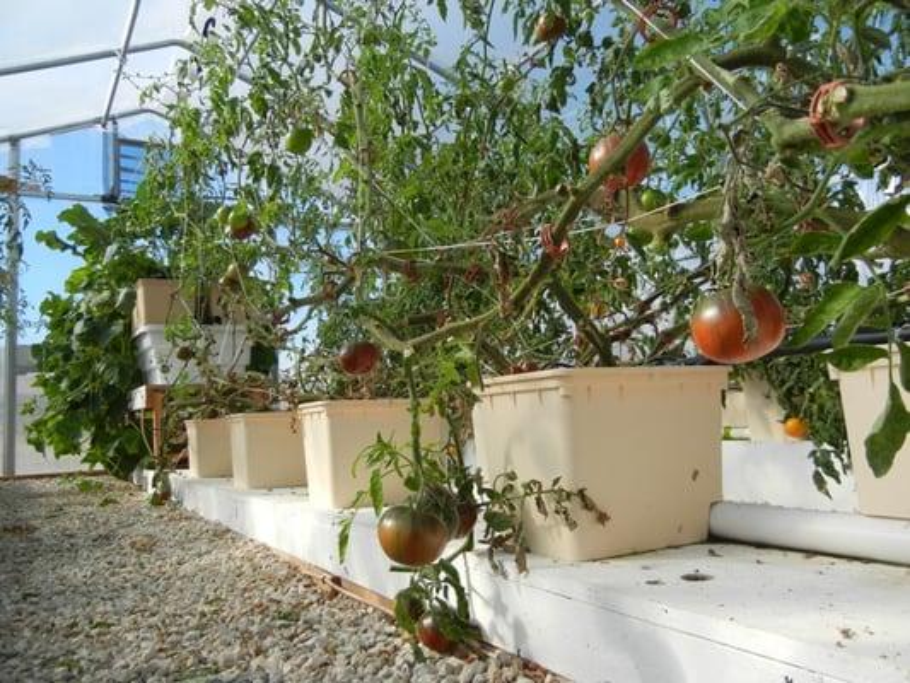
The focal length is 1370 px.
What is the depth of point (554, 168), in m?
1.945
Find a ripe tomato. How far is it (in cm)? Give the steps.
Pixel: (731, 330)
Edge pixels: (692, 333), (786, 321)
Size in pixels = √((786 − 692)² + (333 − 321)²) = 95 px
Real size ≈ 8.5 cm
Depth = focal length × real size / size in pixels = 1370 × 8.5 / 95 = 122.6 cm
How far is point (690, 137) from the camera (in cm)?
197.3
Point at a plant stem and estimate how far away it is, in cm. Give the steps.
Pixel: (414, 420)
Edge pixels: (408, 354), (420, 489)
Size in pixels = √((420 − 408)² + (489 − 354)²) = 136 px
Real size ≈ 15.3 cm
Depth = focal length × real size / size in pixels = 1370 × 15.3 / 136 = 154.1 cm
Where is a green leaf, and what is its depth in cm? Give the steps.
Pixel: (886, 434)
Edge pixels: (876, 475), (897, 386)
Size in pixels = √((897 − 876)² + (475 − 386)²) = 91 px
Real size ≈ 6.9 cm
Depth = focal length × real size / size in pixels = 1370 × 6.9 / 91 = 103.9 cm
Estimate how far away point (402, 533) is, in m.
1.506
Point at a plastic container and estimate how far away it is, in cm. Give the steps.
Pixel: (610, 451)
Edge pixels: (475, 431), (719, 470)
Size in pixels = √((719 − 475)² + (470 − 431)²) = 247 px
Real size ≈ 29.6 cm
Depth = focal length × real size / size in pixels = 1370 × 29.6 / 247 = 164.2 cm
